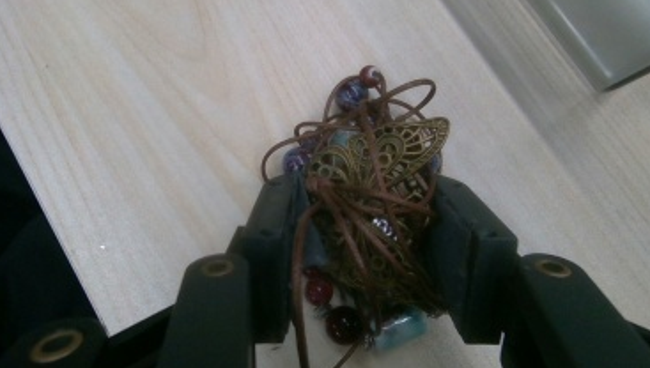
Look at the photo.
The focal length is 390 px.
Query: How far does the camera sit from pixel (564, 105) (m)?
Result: 0.117
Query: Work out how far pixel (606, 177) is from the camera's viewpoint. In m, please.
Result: 0.114
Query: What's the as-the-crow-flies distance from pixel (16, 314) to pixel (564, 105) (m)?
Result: 0.244
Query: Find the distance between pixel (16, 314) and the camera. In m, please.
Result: 0.182
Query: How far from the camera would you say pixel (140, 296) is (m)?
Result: 0.110
